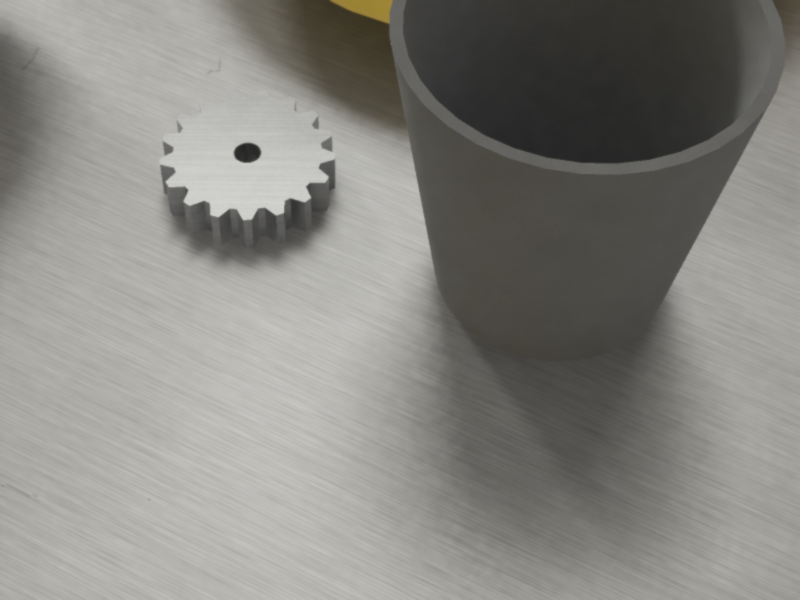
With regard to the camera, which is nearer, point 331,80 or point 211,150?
point 211,150

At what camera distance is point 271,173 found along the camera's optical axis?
41.4 centimetres

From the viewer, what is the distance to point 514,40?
15.43 inches

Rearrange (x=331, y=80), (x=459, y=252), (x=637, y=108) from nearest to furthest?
(x=459, y=252) → (x=637, y=108) → (x=331, y=80)

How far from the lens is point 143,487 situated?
369 millimetres

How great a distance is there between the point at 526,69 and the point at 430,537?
0.121m

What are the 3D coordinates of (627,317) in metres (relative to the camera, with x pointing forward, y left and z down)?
(0.381, -0.055, 0.004)

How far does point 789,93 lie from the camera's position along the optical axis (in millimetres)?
452

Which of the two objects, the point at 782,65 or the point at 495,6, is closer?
the point at 782,65

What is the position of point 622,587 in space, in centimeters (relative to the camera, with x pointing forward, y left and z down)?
(35.6, -5.0, 6.5)

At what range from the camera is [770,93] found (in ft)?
1.095

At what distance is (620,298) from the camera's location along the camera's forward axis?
0.369 meters

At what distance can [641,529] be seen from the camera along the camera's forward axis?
365 millimetres

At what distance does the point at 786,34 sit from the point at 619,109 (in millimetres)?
91

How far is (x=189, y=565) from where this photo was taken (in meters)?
0.357

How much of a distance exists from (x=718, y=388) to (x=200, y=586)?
5.31 inches

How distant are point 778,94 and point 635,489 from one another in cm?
14.1

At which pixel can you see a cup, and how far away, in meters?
[579,100], 0.406 meters
